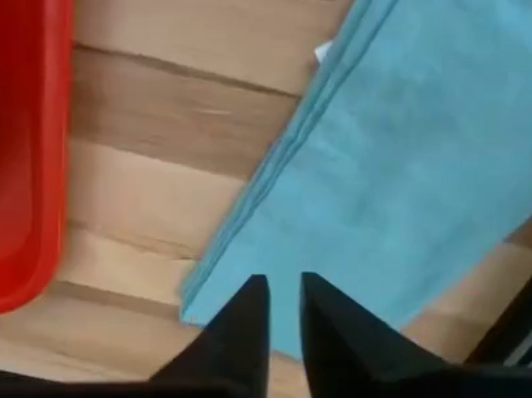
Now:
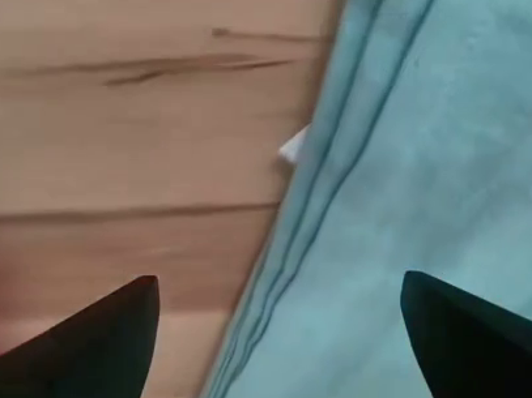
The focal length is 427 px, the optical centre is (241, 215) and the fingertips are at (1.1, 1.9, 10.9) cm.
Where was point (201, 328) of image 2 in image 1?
[225, 188]
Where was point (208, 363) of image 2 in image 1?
[217, 226]
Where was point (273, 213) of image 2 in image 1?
[296, 103]
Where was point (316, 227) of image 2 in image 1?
[324, 108]
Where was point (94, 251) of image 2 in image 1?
[175, 98]
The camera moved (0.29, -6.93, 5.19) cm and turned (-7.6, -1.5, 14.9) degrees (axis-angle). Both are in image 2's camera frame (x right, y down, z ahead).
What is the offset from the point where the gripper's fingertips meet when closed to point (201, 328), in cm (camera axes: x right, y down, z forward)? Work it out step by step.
Match in image 1: (225, 188)
Lens distortion: small
Without the rotation = (225, 188) rotated by (7.6, 1.5, -14.9) degrees = (222, 135)
Shift in y = 135 − 328 = -193 px
Pixels from centre = 135 − 215 = -80 px
Depth = (focal length × move down − pixels from centre × move ahead) / shift = (427 × (-6.93) − (-80) × 5.19) / (-193) = (-2959.11 − (-415.2)) / (-193) = -2543.91 / (-193) = 13.2 cm
Right of the camera = (x − centre x) × depth / focal length = (201 − 241) × 13.2 / 427 = -1.2 cm
Down from the camera = (y − centre y) × depth / focal length = (328 − 215) × 13.2 / 427 = 3.5 cm
From the fingertips = (right, down, depth) − fingertips = (-1.2, 3.5, 13.2) − (1.1, 1.9, 10.9) = (-2.3, 1.6, 2.3) cm
Would the fingertips close on that exact spot? no
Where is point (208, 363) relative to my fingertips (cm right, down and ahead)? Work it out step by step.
Match in image 1: (217, 226)
Lens distortion: small
Without the rotation = (217, 226) rotated by (7.6, 1.5, -14.9) degrees = (224, 174)
Shift in y = 174 − 363 = -189 px
Pixels from centre = 174 − 215 = -41 px
Depth = (focal length × move down − pixels from centre × move ahead) / shift = (427 × (-6.93) − (-41) × 5.19) / (-189) = (-2959.11 − (-212.79)) / (-189) = -2746.32 / (-189) = 14.5 cm
Right of the camera = (x − centre x) × depth / focal length = (208 − 241) × 14.5 / 427 = -1.1 cm
Down from the camera = (y − centre y) × depth / focal length = (363 − 215) × 14.5 / 427 = 5.0 cm
From the fingertips = (right, down, depth) − fingertips = (-1.1, 5.0, 14.5) − (1.1, 1.9, 10.9) = (-2.2, 3.1, 3.6) cm
Would the fingertips close on that exact spot? no
